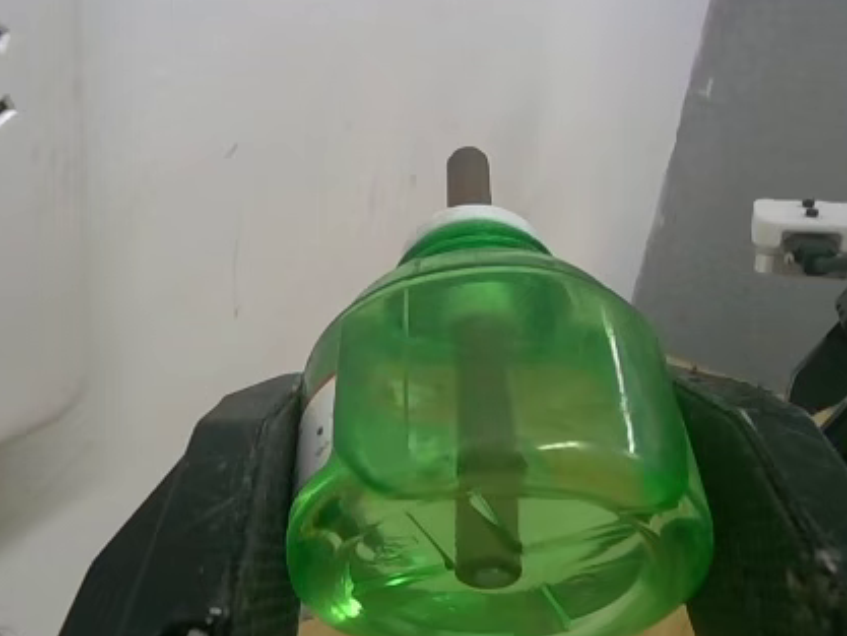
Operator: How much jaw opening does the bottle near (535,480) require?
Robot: It's about 1.8 in across.
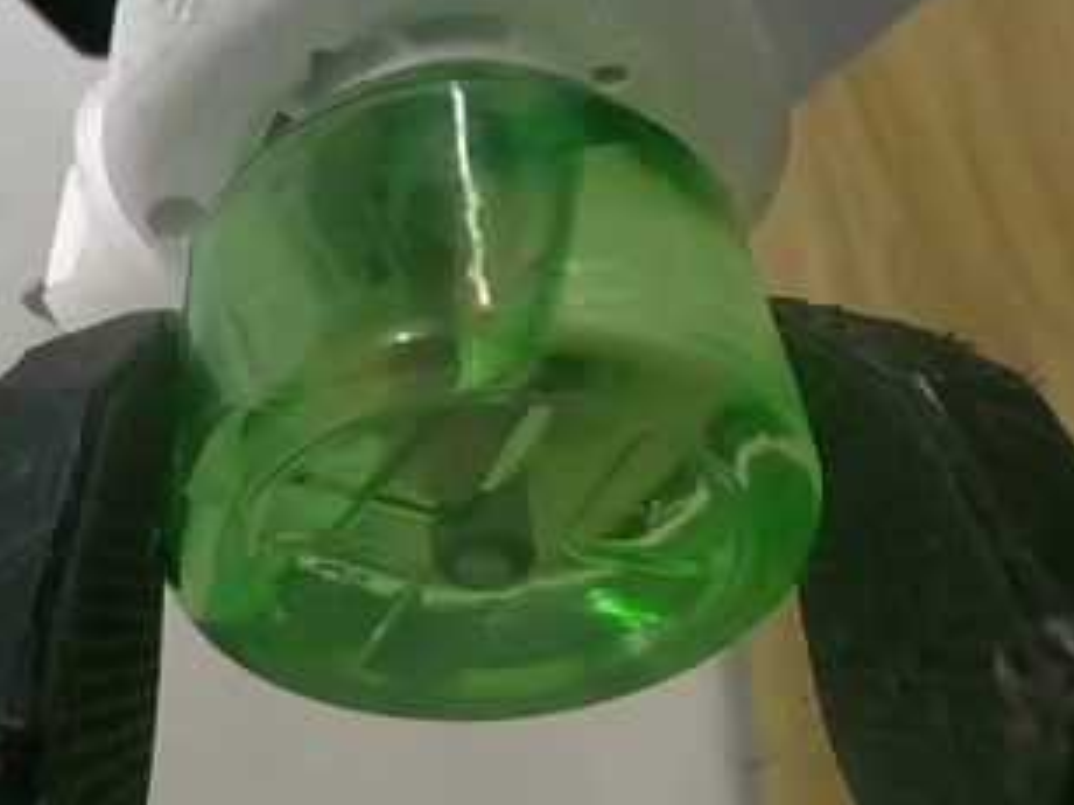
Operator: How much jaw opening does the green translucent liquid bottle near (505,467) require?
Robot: It's about 1.5 in across.
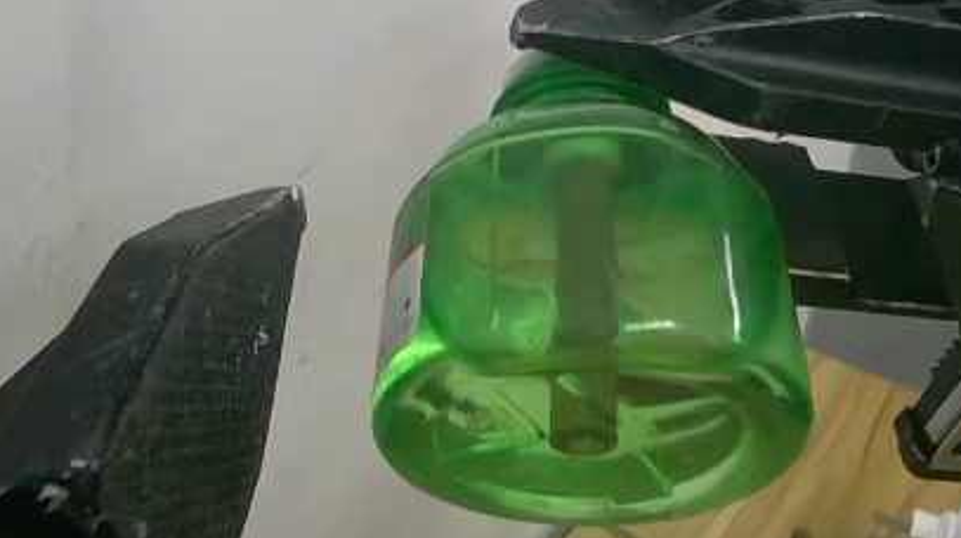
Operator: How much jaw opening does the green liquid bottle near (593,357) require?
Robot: It's about 1.7 in across.
